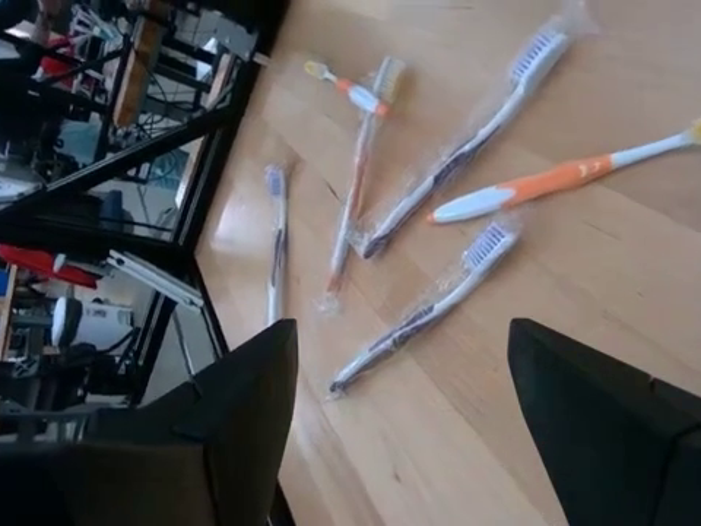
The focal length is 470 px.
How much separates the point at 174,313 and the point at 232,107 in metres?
0.324

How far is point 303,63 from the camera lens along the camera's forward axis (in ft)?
1.656

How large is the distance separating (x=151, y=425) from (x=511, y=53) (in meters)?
0.283

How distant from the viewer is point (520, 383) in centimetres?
9.9

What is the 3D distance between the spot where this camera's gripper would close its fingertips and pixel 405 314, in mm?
203

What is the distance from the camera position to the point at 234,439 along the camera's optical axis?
6.7cm

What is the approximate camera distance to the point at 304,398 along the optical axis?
0.393m

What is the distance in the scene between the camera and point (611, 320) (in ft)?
0.662

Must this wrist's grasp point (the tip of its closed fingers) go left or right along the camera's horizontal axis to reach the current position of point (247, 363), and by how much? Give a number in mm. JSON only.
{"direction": "left", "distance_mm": 31}

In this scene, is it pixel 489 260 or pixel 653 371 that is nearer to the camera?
pixel 653 371

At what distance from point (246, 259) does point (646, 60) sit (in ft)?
1.403

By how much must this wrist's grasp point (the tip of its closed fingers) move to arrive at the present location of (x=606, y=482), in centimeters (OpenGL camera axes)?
(2.5, -1.6, 3.8)

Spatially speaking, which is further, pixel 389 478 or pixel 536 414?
pixel 389 478

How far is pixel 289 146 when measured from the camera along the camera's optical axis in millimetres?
497

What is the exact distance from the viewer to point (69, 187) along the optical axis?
1.952 feet

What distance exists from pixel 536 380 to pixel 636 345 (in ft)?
0.429

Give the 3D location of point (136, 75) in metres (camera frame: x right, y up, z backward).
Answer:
(-0.749, 0.659, -1.672)

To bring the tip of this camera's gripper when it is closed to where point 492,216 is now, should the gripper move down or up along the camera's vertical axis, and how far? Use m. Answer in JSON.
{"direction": "up", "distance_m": 0.044}

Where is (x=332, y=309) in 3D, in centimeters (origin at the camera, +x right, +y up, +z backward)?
(-1.4, -3.7, -38.1)

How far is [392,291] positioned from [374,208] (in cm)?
6.9

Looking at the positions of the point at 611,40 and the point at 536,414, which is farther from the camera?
the point at 611,40

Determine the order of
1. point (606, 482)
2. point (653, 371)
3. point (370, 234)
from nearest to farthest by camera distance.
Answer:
point (606, 482) → point (653, 371) → point (370, 234)

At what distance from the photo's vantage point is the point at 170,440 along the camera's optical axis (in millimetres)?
58

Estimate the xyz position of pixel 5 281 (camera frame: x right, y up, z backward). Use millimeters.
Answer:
(-3250, -172, -4528)

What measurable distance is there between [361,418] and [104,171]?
1.554 ft

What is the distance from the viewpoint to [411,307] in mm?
306

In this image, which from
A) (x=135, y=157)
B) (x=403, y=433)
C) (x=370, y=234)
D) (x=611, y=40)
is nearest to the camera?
(x=611, y=40)
